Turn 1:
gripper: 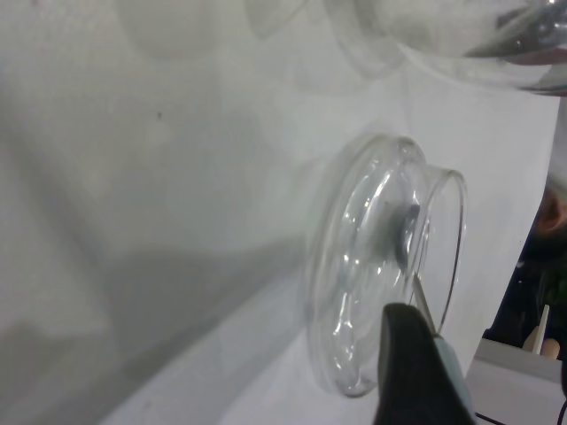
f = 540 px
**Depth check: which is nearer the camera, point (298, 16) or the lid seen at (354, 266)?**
Point (298, 16)

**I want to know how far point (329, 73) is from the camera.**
14.2 cm

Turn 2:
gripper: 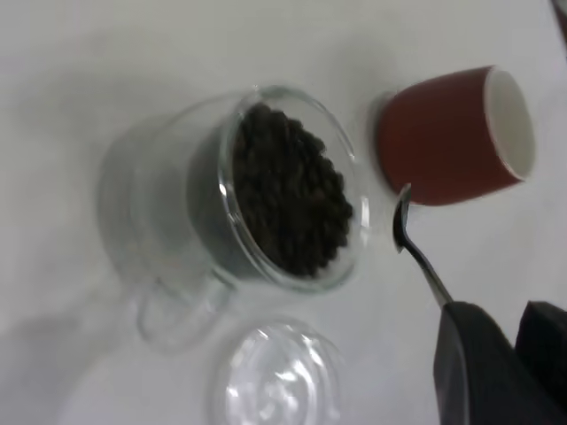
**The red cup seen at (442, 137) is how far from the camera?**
35.8 cm

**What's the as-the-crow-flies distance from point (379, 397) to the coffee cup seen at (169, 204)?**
20.2 cm

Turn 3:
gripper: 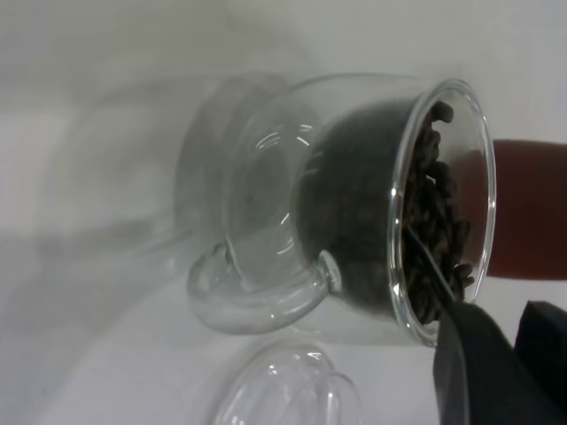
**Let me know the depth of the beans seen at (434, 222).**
19.3 cm

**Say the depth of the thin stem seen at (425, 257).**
17.5 cm

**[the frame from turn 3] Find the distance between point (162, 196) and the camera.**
18.4 cm

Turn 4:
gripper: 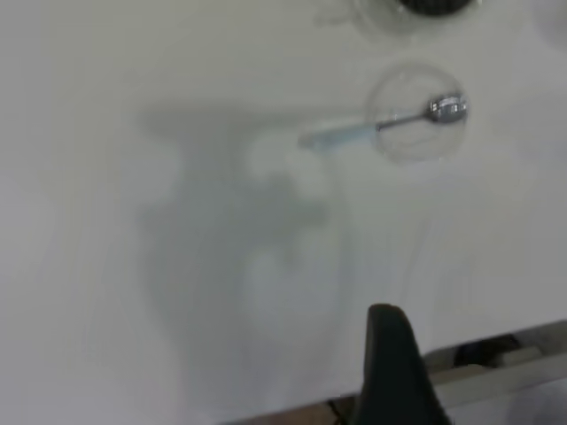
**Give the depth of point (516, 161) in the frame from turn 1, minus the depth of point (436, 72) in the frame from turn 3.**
14.4 cm

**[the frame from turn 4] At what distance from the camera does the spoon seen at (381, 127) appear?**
48.1 cm

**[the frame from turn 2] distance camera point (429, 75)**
49.1 cm

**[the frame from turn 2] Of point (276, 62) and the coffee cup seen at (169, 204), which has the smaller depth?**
The coffee cup seen at (169, 204)

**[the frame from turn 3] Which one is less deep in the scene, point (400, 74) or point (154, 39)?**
Point (154, 39)

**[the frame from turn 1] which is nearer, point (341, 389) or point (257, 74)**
Point (257, 74)

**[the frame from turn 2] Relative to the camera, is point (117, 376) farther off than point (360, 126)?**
No

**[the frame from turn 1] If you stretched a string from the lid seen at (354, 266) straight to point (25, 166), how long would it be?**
12.7 cm

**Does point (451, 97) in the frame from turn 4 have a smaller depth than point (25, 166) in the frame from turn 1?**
No

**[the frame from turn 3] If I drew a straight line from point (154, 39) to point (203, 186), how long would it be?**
5.2 cm

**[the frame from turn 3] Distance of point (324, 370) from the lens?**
27.3 cm

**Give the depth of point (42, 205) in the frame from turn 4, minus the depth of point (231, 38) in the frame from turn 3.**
26.5 cm

